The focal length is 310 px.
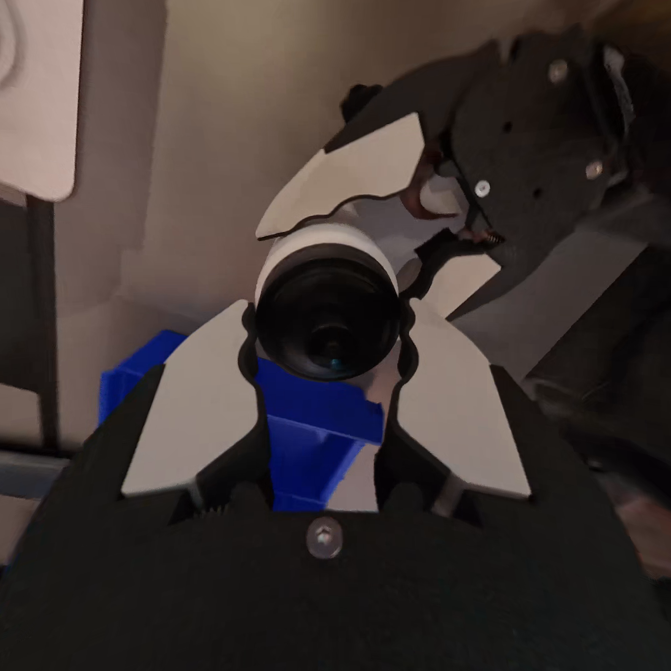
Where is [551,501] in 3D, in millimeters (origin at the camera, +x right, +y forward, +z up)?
(40, 60, -31)

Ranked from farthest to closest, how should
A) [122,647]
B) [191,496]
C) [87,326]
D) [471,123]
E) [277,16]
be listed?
[87,326], [277,16], [471,123], [191,496], [122,647]

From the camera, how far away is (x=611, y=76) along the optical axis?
0.099m

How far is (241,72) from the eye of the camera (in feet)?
0.793

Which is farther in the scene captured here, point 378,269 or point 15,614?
point 378,269

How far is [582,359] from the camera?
1.322ft

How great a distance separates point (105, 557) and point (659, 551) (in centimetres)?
76.3

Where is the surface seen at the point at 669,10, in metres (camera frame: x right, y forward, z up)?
(0.081, 0.073, 0.079)

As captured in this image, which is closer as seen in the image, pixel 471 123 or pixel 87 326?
pixel 471 123

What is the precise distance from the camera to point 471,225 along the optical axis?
0.471 ft

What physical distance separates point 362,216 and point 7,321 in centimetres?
43.1

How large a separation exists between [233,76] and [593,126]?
26.0 cm

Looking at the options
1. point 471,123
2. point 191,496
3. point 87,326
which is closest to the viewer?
point 191,496

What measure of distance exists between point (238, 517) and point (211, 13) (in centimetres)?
33.5

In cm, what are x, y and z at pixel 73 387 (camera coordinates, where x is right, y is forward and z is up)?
(-35.4, 41.0, -6.9)

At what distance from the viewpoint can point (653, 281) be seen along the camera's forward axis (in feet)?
1.156

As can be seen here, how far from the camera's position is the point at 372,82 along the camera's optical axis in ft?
0.814

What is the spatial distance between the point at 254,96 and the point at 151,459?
0.297m

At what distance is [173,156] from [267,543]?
1.075 feet

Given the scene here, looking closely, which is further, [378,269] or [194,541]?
[378,269]

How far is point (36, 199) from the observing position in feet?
0.939

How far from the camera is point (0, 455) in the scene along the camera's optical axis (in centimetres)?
43.8

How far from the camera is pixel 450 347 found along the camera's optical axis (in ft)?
0.320
